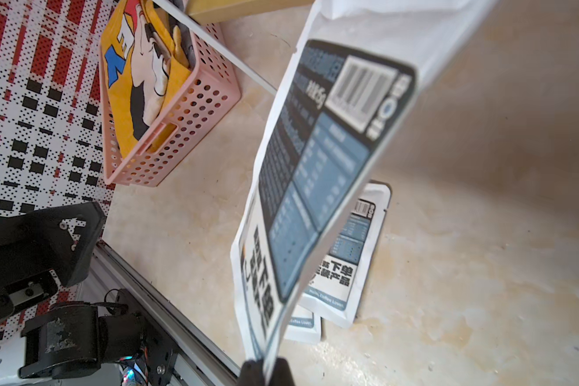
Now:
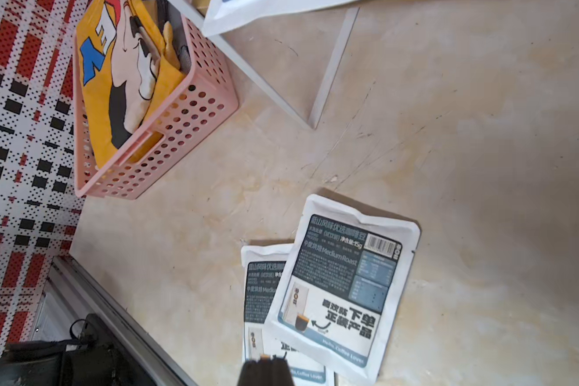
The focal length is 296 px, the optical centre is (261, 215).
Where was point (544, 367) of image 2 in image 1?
[489, 297]
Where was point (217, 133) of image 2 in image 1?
[223, 122]
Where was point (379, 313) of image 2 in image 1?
[356, 264]
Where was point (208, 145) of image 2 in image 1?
[215, 133]
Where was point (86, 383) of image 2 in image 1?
[119, 342]
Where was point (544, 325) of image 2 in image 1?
[489, 263]
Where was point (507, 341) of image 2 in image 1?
[459, 279]
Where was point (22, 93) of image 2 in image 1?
[58, 99]
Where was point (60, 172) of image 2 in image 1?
[92, 168]
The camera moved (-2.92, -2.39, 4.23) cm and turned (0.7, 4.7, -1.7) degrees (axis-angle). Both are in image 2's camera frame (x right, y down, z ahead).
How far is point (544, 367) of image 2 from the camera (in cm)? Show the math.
Match in image 1: (489, 297)
Lens distortion: small, but non-square pixels can throw off triangulation
Depth by eye ~ 17.7 cm
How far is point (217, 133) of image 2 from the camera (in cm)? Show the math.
Match in image 1: (223, 122)
Lens distortion: small, but non-square pixels can throw off triangulation
Depth by eye ~ 39.0 cm
